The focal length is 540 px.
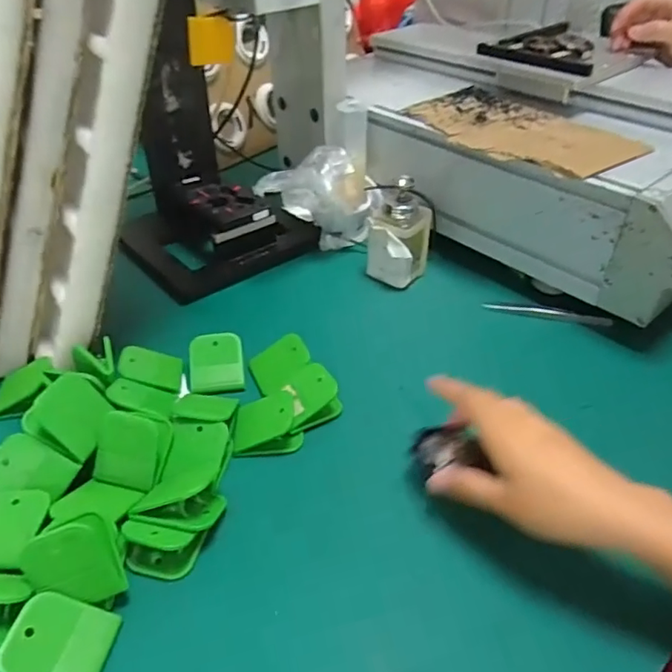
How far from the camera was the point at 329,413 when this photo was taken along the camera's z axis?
470 millimetres

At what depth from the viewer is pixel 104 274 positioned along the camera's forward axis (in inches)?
17.97

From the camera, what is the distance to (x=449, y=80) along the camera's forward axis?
28.56 inches

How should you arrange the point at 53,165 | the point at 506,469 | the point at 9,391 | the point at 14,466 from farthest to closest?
the point at 9,391, the point at 53,165, the point at 14,466, the point at 506,469

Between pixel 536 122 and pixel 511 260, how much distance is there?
0.15 meters

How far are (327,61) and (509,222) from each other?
278mm

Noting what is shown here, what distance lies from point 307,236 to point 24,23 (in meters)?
0.37

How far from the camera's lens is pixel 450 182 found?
618mm

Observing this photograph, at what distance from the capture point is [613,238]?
492 millimetres

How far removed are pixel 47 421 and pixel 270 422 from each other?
163mm

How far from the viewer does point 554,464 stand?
320 mm

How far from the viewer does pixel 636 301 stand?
499mm

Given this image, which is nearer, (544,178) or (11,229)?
(11,229)

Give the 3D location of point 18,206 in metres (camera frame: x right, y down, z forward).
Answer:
(-0.249, -0.102, 0.428)

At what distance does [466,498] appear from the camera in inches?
13.96

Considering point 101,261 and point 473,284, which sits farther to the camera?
point 473,284

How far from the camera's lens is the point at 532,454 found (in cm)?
32.7

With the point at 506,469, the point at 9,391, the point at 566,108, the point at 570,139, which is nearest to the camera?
the point at 506,469

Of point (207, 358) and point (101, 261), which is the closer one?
point (101, 261)

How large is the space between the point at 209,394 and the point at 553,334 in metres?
0.38

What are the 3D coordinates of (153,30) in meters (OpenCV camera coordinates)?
(-0.126, -0.212, 0.378)

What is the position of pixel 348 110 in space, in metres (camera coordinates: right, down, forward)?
(0.015, -0.259, 0.624)

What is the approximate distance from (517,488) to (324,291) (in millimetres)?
396
